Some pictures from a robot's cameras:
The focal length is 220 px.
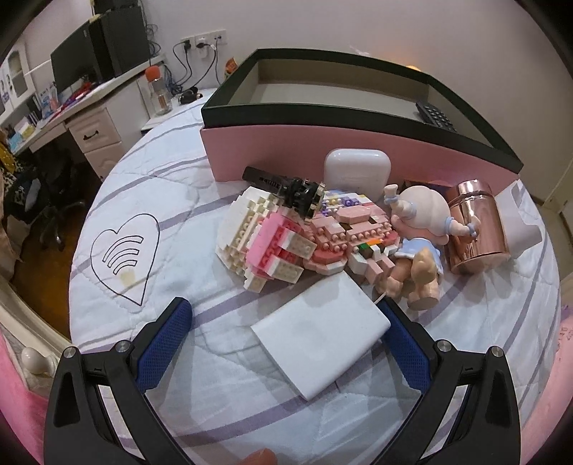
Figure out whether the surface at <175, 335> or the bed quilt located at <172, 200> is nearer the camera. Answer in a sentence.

Looking at the bed quilt located at <172, 200> and the surface at <175, 335>, what sits nearer the lens is the surface at <175, 335>.

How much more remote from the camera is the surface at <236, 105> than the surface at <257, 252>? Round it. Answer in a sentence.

In this image, the surface at <236, 105> is behind the surface at <257, 252> by roughly 2 centimeters.

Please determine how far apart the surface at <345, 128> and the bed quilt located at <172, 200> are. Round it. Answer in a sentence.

The bed quilt located at <172, 200> lies at a distance from the surface at <345, 128> of about 13 centimeters.

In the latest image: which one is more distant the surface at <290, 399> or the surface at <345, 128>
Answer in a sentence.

Depth comparison of the surface at <290, 399> and the surface at <345, 128>: the farther is the surface at <345, 128>.

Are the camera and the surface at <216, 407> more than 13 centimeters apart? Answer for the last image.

No

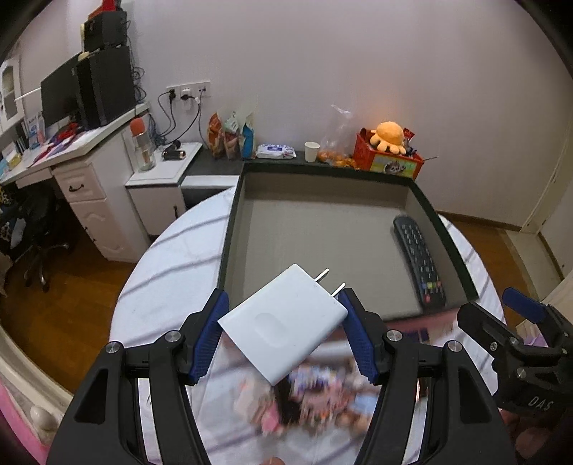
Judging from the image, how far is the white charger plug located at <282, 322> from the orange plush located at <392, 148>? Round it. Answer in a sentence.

Measured point to point, the white charger plug located at <282, 322> and the orange plush located at <392, 148> are 105 centimeters apart.

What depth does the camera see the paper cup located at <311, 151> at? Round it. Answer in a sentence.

The depth of the paper cup located at <311, 151> is 103 centimeters.

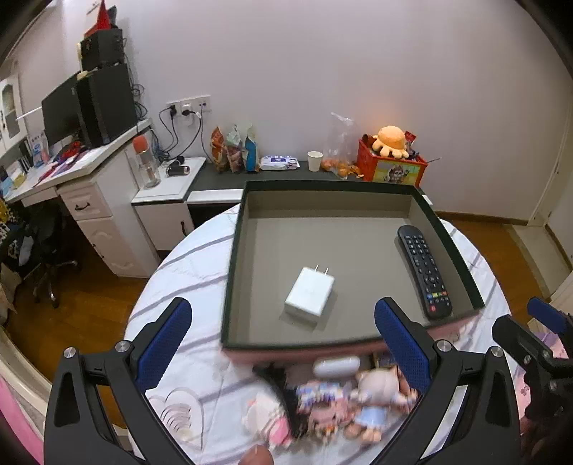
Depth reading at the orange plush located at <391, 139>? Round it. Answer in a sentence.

The orange plush located at <391, 139> is at a depth of 87 centimeters.

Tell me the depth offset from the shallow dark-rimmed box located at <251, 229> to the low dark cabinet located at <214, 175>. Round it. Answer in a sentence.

Subtracting the depth of the shallow dark-rimmed box located at <251, 229> from that of the low dark cabinet located at <214, 175> gives 72 centimeters.

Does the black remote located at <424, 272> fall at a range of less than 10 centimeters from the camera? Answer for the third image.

No

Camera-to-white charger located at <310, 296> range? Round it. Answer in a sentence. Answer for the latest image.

The distance between the lens and the white charger located at <310, 296> is 22 centimeters.

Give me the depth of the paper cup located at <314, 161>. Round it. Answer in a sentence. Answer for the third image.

The paper cup located at <314, 161> lies at roughly 104 centimeters from the camera.

